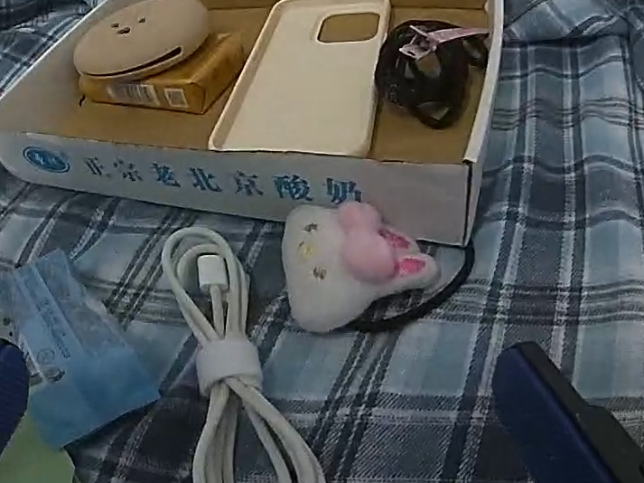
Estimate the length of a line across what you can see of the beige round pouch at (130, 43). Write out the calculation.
Real span ≈ 8.1 cm
Edges: (74, 65), (209, 13)
Apparent span = √((209 - 74)² + (65 - 13)²) = 145 px
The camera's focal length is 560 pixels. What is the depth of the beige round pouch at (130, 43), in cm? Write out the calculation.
Distance from the camera = focal length × real span / apparent span = 560 × 8.1 / 145 = 31.3 cm
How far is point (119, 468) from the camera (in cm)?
15.4
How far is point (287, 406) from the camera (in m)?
0.16
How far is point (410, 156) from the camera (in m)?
0.23
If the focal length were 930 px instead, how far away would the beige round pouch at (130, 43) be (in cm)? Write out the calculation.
Distance from the camera = focal length × real span / apparent span = 930 × 8.1 / 145 = 52.0 cm
